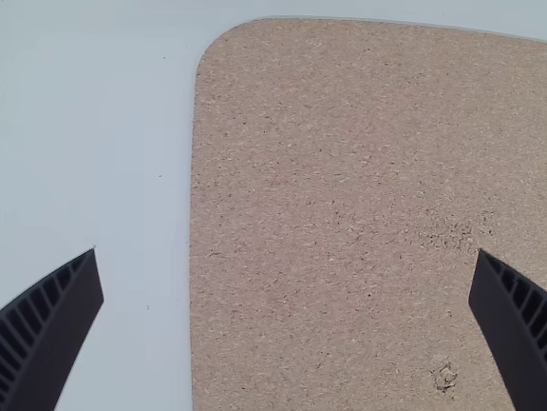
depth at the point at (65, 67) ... 10.3 inches
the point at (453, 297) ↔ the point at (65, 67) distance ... 9.3 inches
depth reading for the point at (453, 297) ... 9.3 inches
